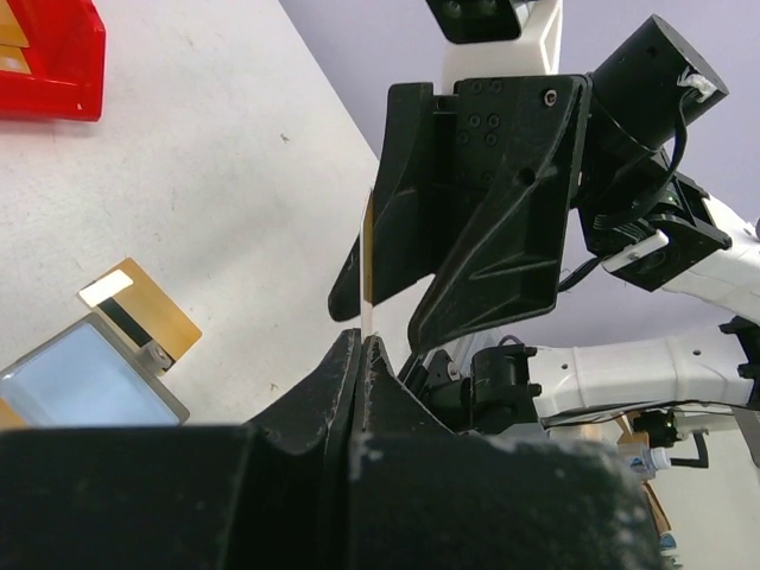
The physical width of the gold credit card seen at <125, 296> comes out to 0.05 meters.
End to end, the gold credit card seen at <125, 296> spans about 0.08 meters.
